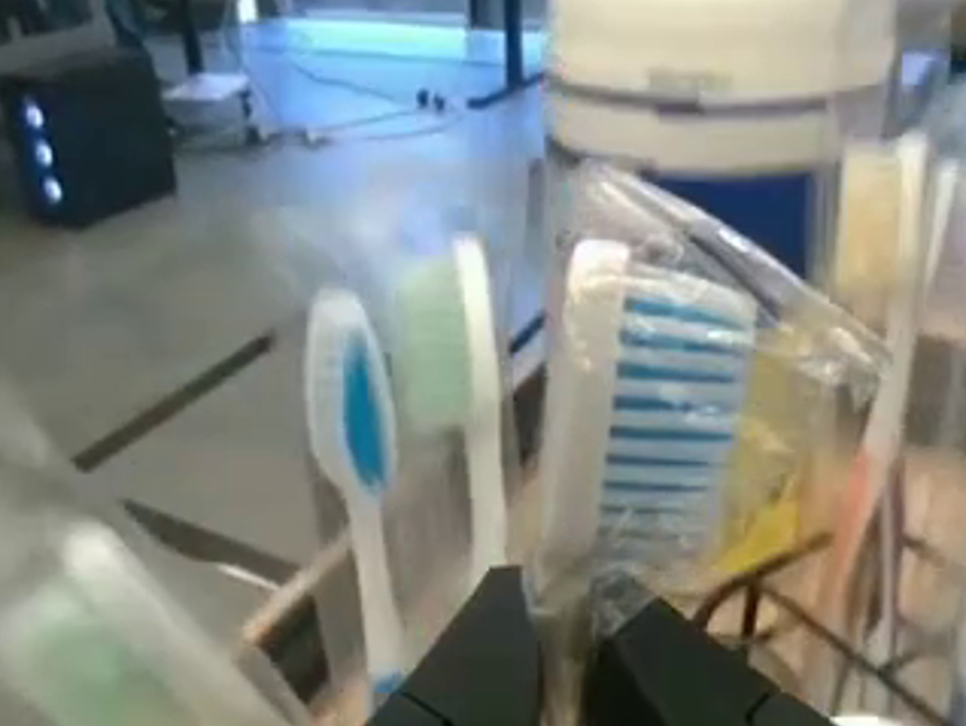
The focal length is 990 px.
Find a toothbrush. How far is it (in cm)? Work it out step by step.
Position in the image: (448, 369)
Opposite edges: (407, 419), (501, 407)
Apparent span = sqrt((501 - 407)**2 + (419 - 407)**2) = 95 px
Actual span ~ 1.6 cm
Distance from the camera = focal length * actual span / apparent span = 990 * 1.6 / 95 = 16.7 cm
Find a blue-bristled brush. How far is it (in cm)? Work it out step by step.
Position in the image: (657, 326)
Opposite edges: (547, 403), (732, 436)
Apparent span = sqrt((732 - 547)**2 + (436 - 403)**2) = 188 px
Actual span ~ 1.8 cm
Distance from the camera = focal length * actual span / apparent span = 990 * 1.8 / 188 = 9.5 cm
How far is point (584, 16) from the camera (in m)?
0.287
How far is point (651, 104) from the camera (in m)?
0.277
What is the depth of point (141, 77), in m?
3.204
